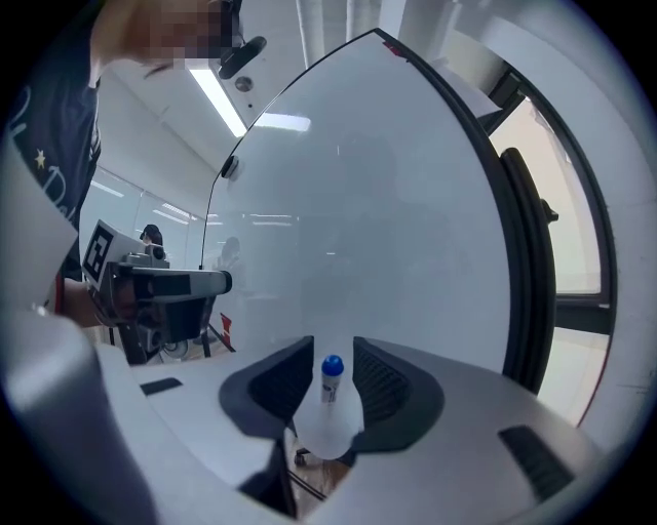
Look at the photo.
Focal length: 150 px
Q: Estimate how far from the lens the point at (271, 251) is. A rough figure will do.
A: About 29 centimetres
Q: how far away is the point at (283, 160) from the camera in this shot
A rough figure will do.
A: About 30 centimetres
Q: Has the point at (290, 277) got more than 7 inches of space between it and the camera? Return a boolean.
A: True
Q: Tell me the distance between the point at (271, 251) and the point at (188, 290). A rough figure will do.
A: About 19 centimetres
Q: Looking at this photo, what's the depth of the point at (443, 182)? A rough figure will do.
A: About 12 centimetres
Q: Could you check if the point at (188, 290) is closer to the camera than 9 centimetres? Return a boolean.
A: False
